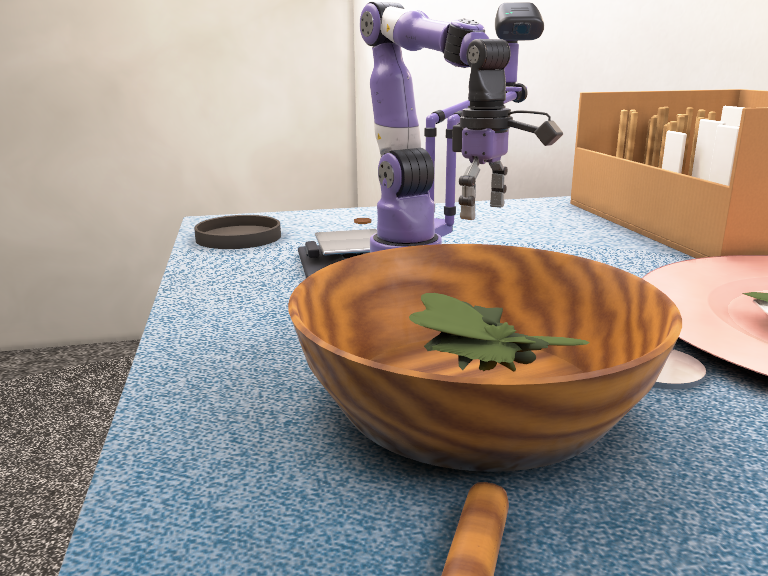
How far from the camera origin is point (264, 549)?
1.760 ft

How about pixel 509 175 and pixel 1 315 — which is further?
pixel 1 315

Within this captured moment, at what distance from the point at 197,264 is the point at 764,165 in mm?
1079

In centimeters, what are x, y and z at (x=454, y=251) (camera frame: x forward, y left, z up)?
(91.7, -9.9, 5.1)

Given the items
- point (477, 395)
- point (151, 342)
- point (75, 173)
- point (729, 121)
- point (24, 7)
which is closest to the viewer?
point (477, 395)

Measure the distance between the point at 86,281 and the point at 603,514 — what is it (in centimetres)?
254.3

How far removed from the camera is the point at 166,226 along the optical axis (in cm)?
266.8

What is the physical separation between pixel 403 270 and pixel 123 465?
433mm

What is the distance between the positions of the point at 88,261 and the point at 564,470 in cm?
245.8

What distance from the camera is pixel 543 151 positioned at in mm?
2146

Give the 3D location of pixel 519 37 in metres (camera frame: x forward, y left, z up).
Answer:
(1.220, -0.254, 0.470)

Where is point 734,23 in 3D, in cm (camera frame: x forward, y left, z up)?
(213.8, -115.2, 87.0)

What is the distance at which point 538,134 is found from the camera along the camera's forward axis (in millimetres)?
817

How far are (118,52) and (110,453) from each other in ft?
7.104

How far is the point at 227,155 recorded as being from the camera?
8.617 feet

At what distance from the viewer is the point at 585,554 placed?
52.8 cm

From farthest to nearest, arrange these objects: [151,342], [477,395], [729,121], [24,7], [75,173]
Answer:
1. [75,173]
2. [24,7]
3. [729,121]
4. [151,342]
5. [477,395]

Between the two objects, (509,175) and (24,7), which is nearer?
(509,175)

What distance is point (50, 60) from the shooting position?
2.389 meters

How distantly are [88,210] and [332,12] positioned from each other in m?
1.240

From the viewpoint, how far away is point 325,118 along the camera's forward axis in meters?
2.659

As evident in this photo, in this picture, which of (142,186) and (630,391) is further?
(142,186)

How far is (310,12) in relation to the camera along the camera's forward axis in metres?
2.518
